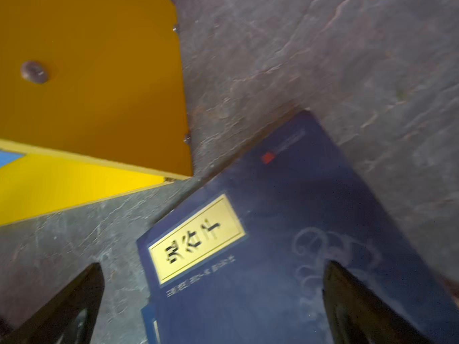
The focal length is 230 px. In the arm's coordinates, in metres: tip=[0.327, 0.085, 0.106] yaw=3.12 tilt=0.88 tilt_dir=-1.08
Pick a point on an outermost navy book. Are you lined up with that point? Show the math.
Outermost navy book: pixel (237, 255)
Spot straight below the gripper: (258, 254)
Gap right in the image ≈ -0.015 m
Gap up in the image ≈ -0.002 m
Image right, in the arm's axes = (cos(yaw), sin(yaw)) = (cos(3.12), sin(3.12)) = (-1.000, 0.022)
Image up, in the arm's axes = (-sin(yaw), cos(yaw)) = (-0.022, -1.000)
Move = gap right × image right + gap up × image up = -0.015 × (-1.000, 0.022) + (-0.002) × (-0.022, -1.000) = (0.015, 0.002) m
Goal = tip + move = (0.327, 0.085) + (0.015, 0.002) = (0.342, 0.087) m
Distance to move = √(0.015² + 0.002²) = 0.015 m
Lined up (within 0.02 m)? 0.015 < 0.02, so yes
